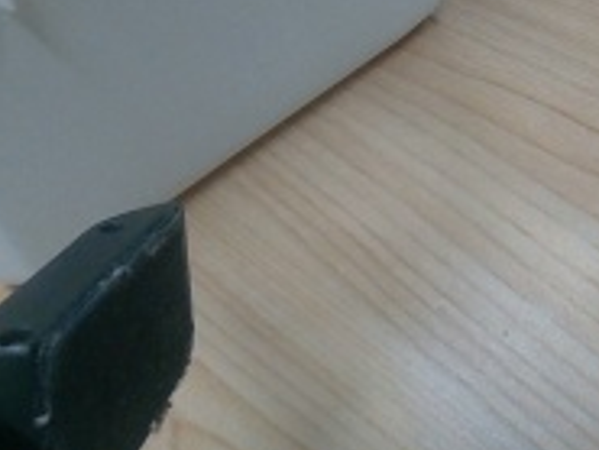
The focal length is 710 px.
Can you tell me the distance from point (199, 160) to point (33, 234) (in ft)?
0.14

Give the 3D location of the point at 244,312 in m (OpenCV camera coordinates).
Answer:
(-0.012, 0.020, 0.161)

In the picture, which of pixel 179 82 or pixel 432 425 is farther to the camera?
pixel 179 82

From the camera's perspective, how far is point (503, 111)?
7.62 inches

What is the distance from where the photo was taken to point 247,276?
168 mm

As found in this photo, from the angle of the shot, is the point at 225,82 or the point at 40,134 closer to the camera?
the point at 40,134

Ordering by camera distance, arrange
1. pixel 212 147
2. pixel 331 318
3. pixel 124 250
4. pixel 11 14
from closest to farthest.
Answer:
1. pixel 124 250
2. pixel 11 14
3. pixel 331 318
4. pixel 212 147

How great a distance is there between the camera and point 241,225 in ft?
0.59

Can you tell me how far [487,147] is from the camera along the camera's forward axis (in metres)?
0.18

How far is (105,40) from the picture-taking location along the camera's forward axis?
0.15 meters

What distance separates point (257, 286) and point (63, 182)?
1.87 inches

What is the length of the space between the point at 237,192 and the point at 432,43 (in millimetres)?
82

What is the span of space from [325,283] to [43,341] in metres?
0.10

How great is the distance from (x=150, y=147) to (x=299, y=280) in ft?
0.15

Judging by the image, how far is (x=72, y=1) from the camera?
139 mm

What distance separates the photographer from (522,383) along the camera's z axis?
13.8 centimetres

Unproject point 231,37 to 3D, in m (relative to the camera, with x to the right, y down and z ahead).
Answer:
(-0.015, -0.044, 0.169)

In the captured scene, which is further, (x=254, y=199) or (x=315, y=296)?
(x=254, y=199)

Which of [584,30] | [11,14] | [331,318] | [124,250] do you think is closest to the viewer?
[124,250]

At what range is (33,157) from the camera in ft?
0.50

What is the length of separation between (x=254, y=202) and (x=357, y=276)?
37 mm

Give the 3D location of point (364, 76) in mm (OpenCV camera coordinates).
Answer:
(20, -45, 213)

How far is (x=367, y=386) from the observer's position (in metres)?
0.14
